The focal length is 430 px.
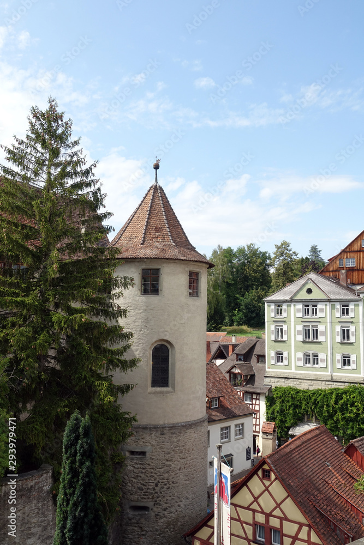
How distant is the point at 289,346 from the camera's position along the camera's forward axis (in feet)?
116

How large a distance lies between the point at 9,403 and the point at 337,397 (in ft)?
88.4

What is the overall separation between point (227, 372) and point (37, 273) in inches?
1037

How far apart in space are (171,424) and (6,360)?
7198 mm

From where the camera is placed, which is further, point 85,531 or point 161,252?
point 161,252

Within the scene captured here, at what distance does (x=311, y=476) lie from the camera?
14.5 m

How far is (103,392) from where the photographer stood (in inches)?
444

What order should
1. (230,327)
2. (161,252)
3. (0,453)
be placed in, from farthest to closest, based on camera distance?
(230,327), (161,252), (0,453)

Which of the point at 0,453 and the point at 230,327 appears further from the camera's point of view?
the point at 230,327

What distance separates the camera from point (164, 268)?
1617cm

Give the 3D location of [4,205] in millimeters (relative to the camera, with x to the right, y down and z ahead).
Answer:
(-4730, -1797, 11492)

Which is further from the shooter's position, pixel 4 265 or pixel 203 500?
pixel 203 500

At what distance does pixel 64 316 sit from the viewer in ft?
36.4

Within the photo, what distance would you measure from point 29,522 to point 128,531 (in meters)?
5.58

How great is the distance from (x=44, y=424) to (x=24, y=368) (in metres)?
1.48

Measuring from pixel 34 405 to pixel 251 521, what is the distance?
7.90 metres

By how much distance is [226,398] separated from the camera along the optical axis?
27.9 metres

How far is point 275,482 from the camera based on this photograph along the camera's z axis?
13.4 metres

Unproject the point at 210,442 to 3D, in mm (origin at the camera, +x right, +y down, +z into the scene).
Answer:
(1676, 9881, 24969)

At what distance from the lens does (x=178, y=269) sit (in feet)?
53.6

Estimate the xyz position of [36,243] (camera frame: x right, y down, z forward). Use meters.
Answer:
(-4.94, -0.99, 14.67)

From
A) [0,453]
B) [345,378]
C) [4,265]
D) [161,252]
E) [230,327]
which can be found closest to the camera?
[0,453]

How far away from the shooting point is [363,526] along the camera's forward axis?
13.6 m
